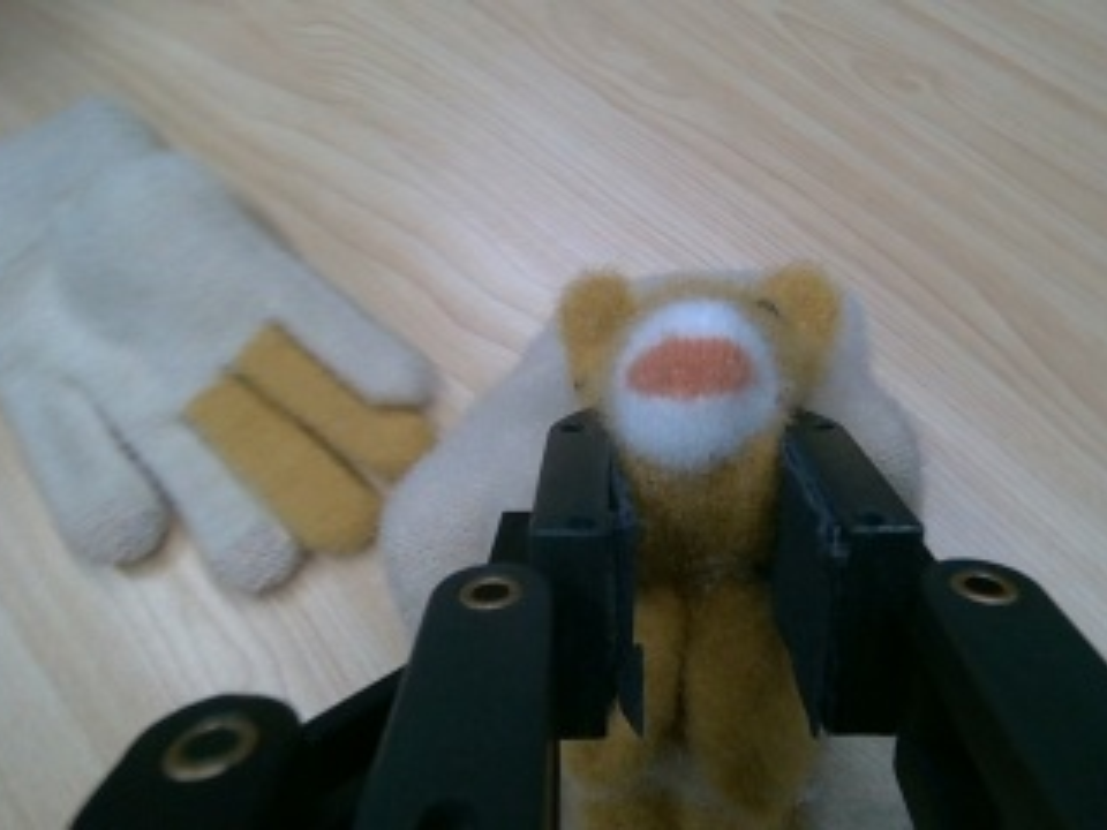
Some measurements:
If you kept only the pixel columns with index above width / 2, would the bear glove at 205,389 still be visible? no
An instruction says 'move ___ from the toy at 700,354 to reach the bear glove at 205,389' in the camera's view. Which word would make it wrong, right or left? right
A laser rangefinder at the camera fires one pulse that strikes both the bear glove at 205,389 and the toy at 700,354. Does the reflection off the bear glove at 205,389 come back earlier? no
